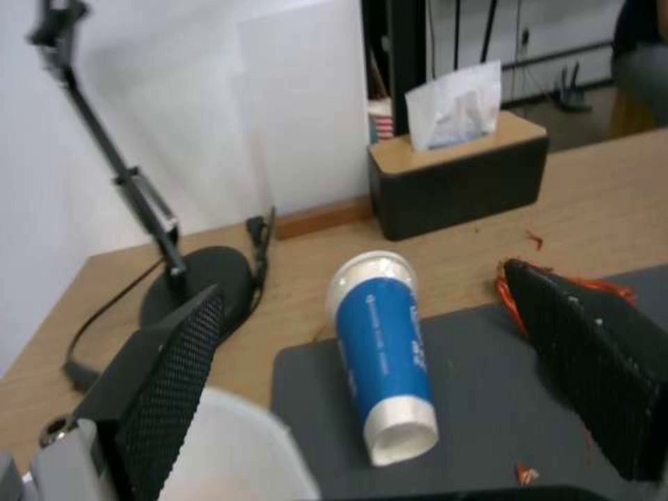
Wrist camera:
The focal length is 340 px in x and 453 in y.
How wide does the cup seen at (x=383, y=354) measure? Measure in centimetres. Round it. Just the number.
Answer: 7
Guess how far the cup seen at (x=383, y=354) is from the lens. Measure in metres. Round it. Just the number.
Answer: 0.26
